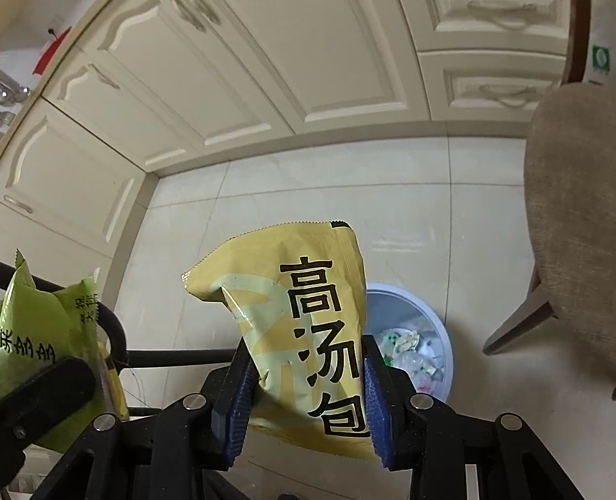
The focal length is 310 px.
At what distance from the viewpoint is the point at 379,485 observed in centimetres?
52.8

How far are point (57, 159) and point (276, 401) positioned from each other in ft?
4.292

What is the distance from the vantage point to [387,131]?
0.824 meters

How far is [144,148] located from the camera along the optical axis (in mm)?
1075

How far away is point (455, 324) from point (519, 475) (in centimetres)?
63.8

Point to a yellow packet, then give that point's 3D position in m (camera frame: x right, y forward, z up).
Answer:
(308, 325), at (0.000, 0.101, -0.025)

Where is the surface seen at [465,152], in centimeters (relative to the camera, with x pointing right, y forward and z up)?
(43.6, 74.4, 27.7)

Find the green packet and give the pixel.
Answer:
(25, 325)

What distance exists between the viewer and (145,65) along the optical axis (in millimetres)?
660

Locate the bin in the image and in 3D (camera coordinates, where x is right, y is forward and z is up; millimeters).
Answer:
[445,345], at (185, 368, -125)

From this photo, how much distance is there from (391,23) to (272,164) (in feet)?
2.103

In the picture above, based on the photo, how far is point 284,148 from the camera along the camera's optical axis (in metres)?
1.002

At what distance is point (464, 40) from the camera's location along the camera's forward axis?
465 mm

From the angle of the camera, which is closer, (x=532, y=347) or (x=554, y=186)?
(x=554, y=186)

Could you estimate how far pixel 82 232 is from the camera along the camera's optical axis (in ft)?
3.303

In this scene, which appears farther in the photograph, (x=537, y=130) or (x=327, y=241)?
(x=537, y=130)

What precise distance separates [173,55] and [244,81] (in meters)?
0.211

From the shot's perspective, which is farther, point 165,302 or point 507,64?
point 165,302

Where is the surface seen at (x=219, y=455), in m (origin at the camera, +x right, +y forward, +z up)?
(-0.022, 0.061, -0.050)

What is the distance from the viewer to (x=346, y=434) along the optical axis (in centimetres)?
9.3
